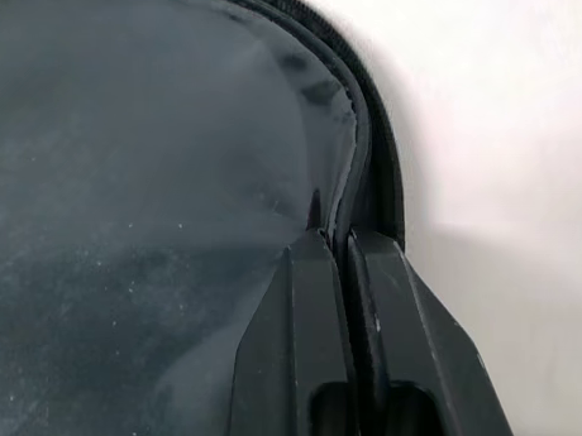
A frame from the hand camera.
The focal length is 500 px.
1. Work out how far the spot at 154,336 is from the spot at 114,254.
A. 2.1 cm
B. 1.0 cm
A.
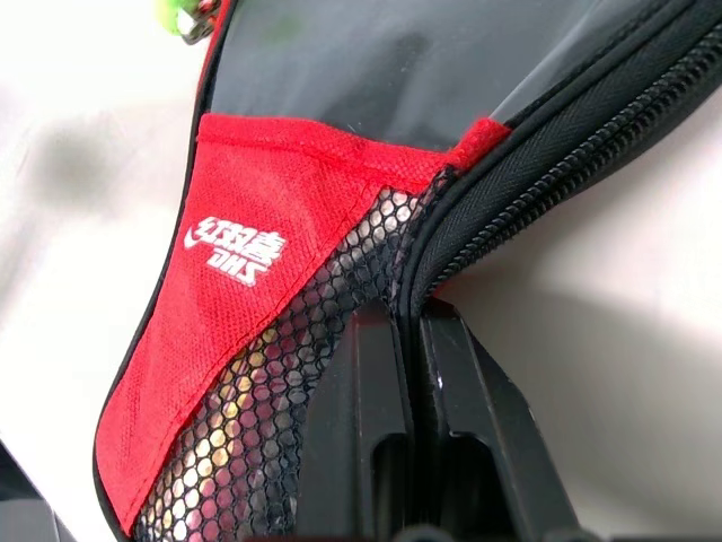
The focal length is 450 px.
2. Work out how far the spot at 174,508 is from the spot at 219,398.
2.8 cm
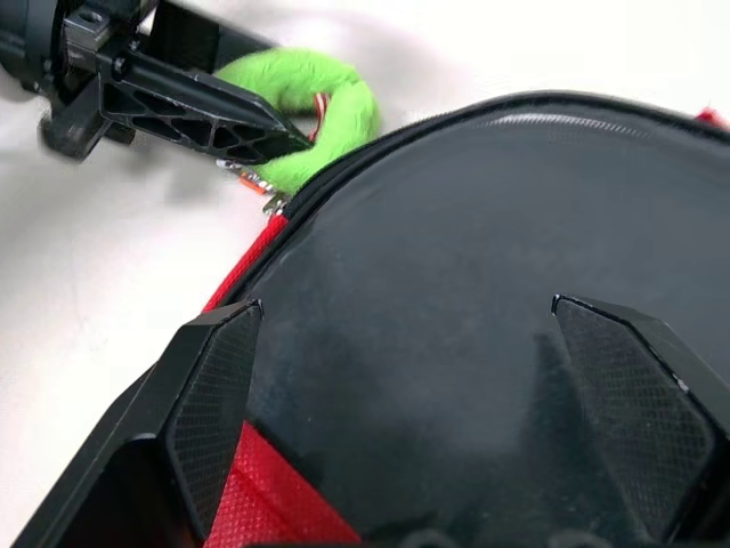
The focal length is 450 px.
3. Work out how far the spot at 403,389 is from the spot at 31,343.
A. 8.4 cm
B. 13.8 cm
B.
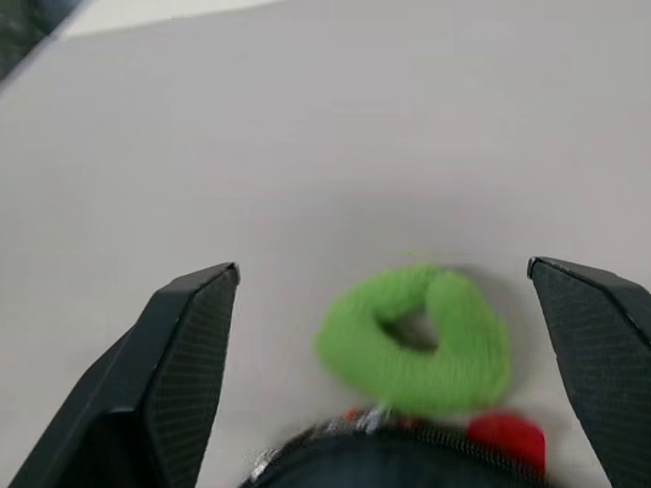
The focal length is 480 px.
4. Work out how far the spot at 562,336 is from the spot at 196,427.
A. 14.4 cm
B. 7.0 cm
B.
